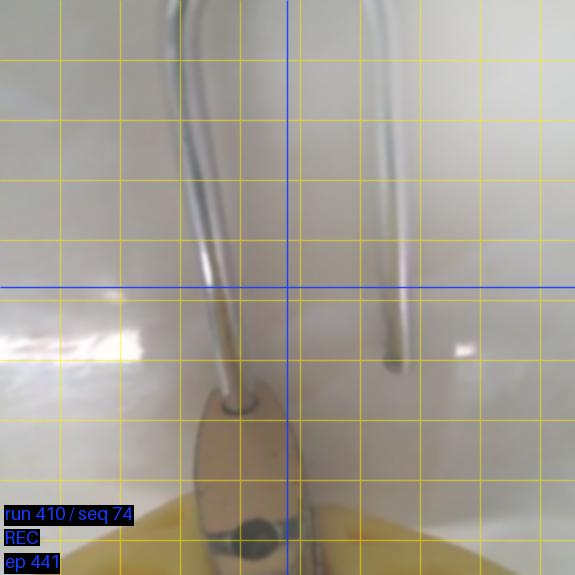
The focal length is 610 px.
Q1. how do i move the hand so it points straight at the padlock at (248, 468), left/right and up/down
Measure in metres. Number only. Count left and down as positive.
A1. 0.002, -0.020

